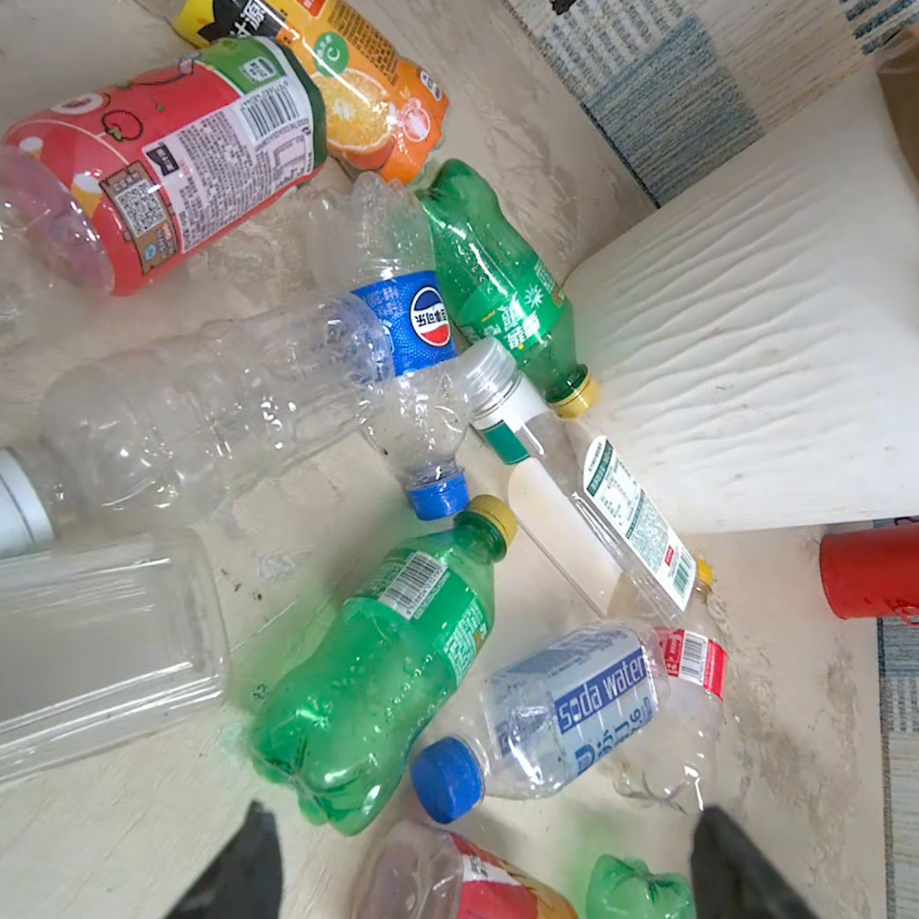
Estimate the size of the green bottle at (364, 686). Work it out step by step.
Real span ≈ 15.3 cm
Endpoints: (298, 797), (479, 496)
Apparent span = √((479 - 298)² + (797 - 496)²) = 351 px
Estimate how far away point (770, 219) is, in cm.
33.3
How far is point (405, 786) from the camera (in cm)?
31.5
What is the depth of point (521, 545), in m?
0.403
